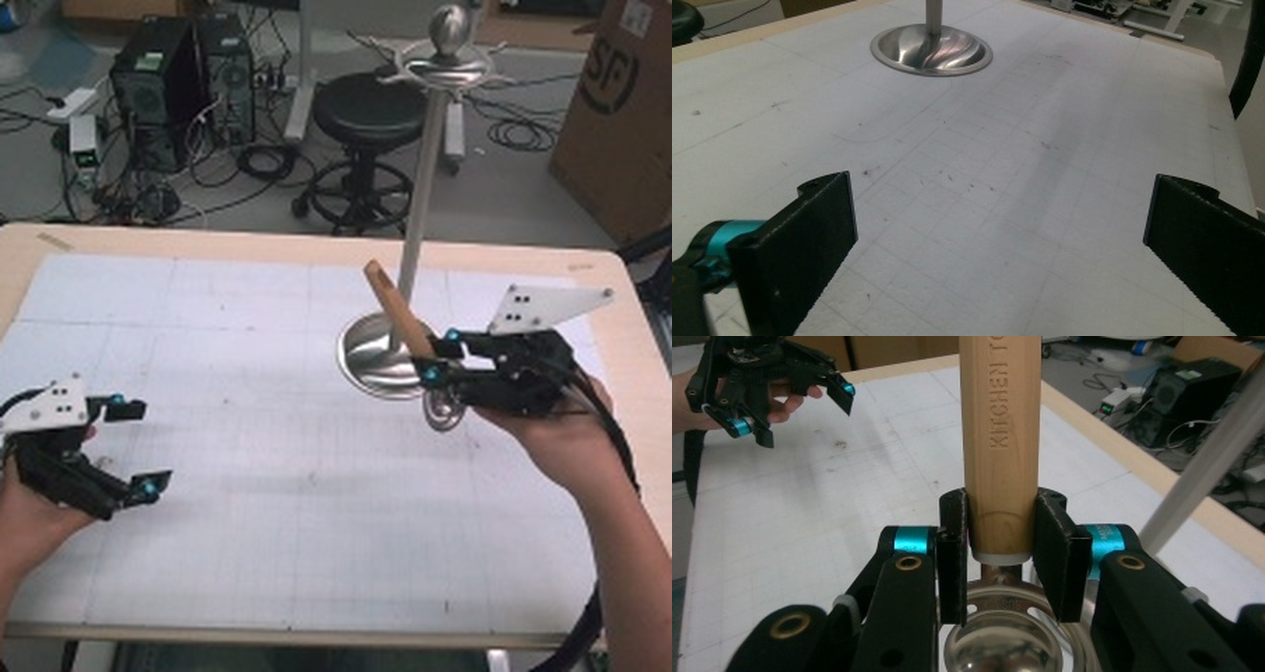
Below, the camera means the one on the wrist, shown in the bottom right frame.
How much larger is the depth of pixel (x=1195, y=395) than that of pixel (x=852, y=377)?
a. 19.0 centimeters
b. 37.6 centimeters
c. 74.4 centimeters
c. 74.4 centimeters
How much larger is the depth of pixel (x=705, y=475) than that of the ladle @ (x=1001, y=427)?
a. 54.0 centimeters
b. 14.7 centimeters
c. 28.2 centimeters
c. 28.2 centimeters
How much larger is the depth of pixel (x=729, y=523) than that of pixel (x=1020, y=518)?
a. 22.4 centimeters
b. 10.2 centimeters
a. 22.4 centimeters
